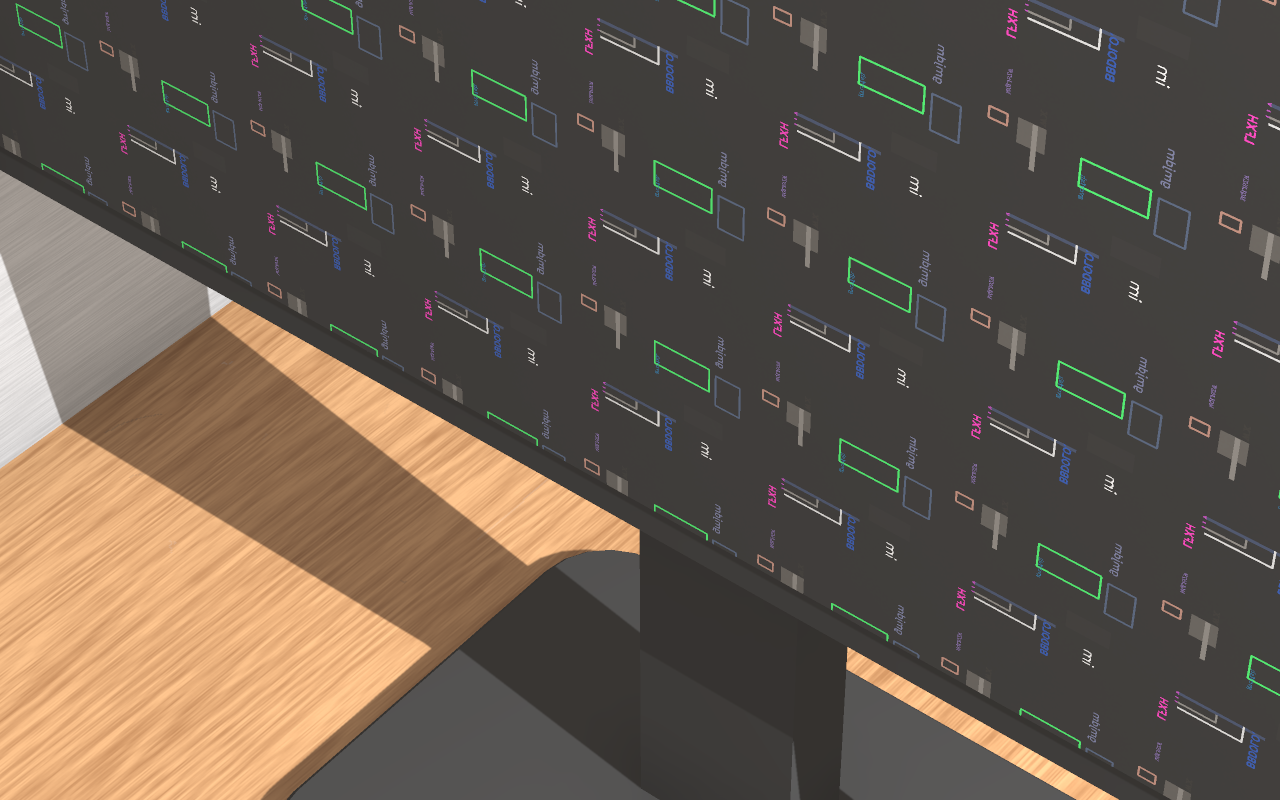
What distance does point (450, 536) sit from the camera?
1.095m

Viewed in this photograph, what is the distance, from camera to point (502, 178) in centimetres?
86.2

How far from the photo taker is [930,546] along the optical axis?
0.831 m

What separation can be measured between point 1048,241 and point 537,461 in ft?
0.731

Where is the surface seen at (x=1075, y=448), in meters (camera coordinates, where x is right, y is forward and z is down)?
(0.102, 0.776, 0.011)

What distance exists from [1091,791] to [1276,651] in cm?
25.2

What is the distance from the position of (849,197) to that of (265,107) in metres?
0.206

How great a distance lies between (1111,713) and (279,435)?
1.303 feet

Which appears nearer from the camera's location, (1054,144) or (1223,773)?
(1054,144)

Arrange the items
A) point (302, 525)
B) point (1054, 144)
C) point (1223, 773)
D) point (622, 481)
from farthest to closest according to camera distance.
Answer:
point (302, 525), point (622, 481), point (1223, 773), point (1054, 144)

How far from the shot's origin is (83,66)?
0.963 m

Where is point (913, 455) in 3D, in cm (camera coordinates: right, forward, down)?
(6.7, 81.6, 1.4)

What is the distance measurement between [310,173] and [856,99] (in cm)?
21.2

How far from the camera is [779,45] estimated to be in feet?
2.512

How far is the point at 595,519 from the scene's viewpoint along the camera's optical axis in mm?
1101

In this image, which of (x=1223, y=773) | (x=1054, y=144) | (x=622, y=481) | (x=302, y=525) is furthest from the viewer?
(x=302, y=525)

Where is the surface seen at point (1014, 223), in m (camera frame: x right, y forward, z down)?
(0.084, 0.748, -0.040)

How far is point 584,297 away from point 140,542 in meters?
0.281

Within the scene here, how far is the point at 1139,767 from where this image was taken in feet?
2.709

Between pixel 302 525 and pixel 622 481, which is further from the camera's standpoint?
pixel 302 525

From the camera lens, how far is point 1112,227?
0.728 m

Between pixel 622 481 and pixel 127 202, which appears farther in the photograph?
pixel 127 202

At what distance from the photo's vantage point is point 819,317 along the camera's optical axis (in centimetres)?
81.0
